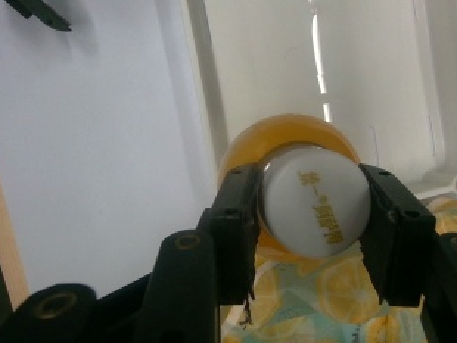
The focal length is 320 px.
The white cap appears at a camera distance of 9.0 cm.
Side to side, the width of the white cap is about 3.0 cm.
